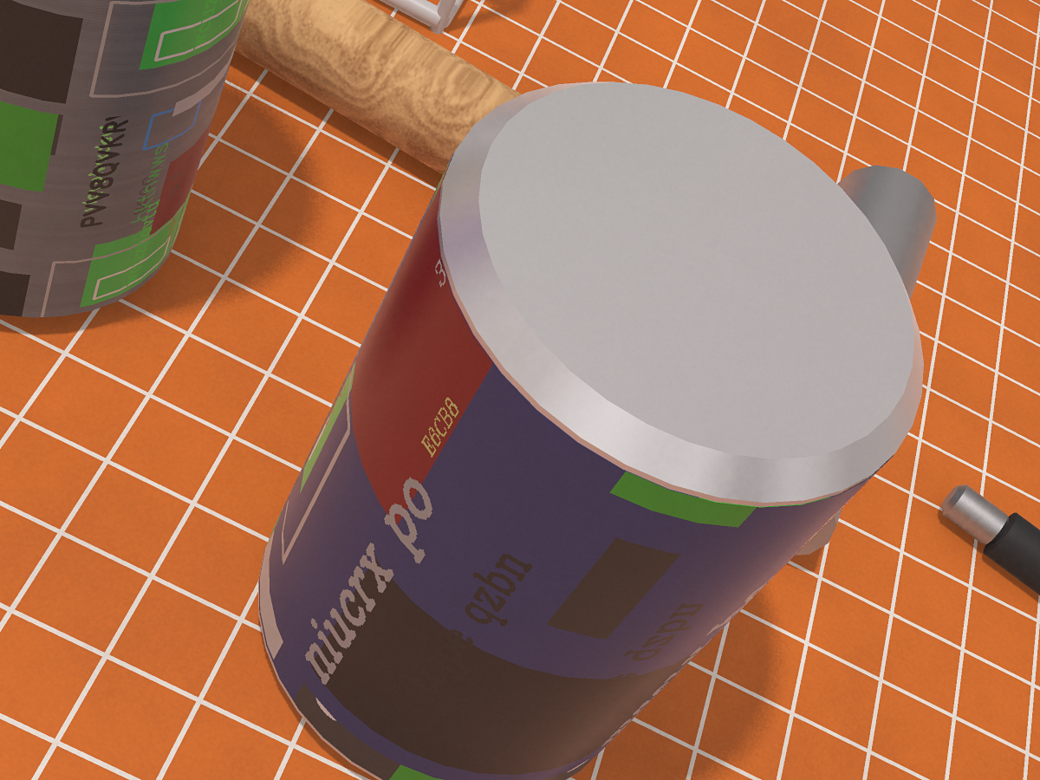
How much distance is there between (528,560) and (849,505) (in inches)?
6.23

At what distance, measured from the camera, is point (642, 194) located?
22.0 cm

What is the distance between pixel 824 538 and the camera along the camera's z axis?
1.073ft

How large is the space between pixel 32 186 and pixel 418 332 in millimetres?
93

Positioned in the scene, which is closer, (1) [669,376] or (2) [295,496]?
(1) [669,376]

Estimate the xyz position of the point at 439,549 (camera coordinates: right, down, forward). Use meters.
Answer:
(-0.011, 0.023, 0.223)

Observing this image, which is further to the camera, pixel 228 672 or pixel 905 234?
pixel 905 234

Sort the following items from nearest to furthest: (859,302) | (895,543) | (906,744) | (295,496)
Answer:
(859,302) → (295,496) → (906,744) → (895,543)

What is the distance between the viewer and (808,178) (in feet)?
0.77

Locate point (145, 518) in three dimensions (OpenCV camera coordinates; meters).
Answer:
(-0.068, 0.023, 0.288)

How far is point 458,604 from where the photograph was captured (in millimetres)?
228

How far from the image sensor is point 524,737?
252 mm

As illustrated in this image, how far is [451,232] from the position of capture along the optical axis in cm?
20.6

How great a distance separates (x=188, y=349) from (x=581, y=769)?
4.42 inches

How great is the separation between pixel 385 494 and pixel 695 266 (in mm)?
55

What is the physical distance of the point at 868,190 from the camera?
386 mm

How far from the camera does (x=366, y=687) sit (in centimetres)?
25.4

